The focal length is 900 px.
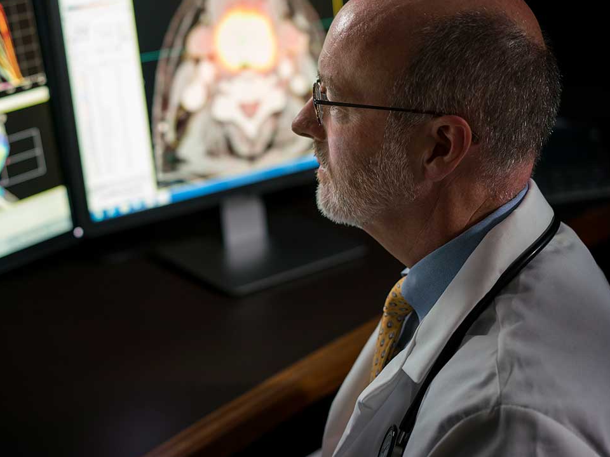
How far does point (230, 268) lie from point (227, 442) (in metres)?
0.44

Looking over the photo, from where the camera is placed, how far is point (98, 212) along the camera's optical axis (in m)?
1.43

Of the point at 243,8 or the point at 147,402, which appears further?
the point at 243,8

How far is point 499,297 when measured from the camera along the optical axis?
928mm

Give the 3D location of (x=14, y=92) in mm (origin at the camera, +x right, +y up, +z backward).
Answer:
(-419, 197, -1283)

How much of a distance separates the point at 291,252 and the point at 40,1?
0.60m

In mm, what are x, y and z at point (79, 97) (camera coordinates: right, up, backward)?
(-345, 201, -1362)

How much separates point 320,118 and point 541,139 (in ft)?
0.85

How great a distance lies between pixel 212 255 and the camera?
5.21ft

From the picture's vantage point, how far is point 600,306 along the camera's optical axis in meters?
0.96

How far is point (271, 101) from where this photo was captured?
153 cm

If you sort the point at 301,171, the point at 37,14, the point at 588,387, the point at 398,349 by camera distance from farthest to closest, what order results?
the point at 301,171 → the point at 37,14 → the point at 398,349 → the point at 588,387

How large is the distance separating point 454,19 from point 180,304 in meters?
0.71

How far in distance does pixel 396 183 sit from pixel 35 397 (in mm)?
585

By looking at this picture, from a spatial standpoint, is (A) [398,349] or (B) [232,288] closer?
(A) [398,349]

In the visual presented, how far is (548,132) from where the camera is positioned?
3.46 feet

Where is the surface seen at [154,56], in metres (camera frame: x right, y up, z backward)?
(-0.24, 0.27, -1.41)

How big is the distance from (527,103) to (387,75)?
0.50ft

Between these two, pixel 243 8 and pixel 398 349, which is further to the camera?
pixel 243 8

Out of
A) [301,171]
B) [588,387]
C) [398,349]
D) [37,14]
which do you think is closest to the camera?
[588,387]

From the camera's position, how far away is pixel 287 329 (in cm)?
137

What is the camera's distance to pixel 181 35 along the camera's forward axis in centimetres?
143

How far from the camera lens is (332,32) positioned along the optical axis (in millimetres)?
1034
